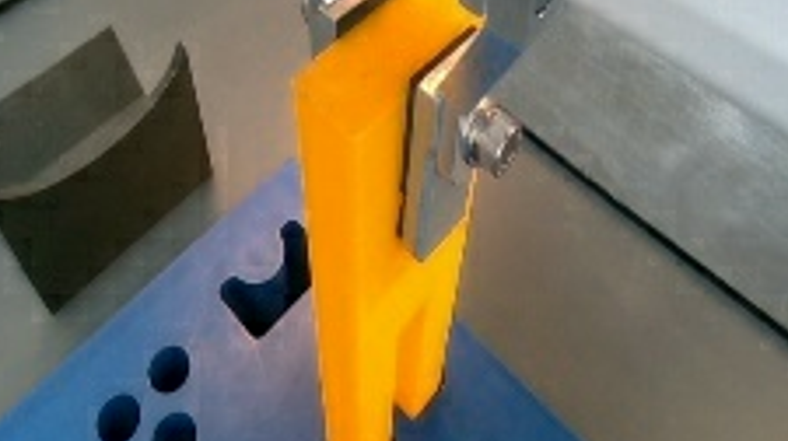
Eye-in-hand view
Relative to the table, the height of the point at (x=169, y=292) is 1.9 inches.
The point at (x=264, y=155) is 0.0 inches above the table.
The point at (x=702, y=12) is 9.0 inches above the table.
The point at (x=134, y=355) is 1.9 inches above the table.
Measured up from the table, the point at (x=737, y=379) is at 0.0 inches.
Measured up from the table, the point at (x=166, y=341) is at 1.9 inches.
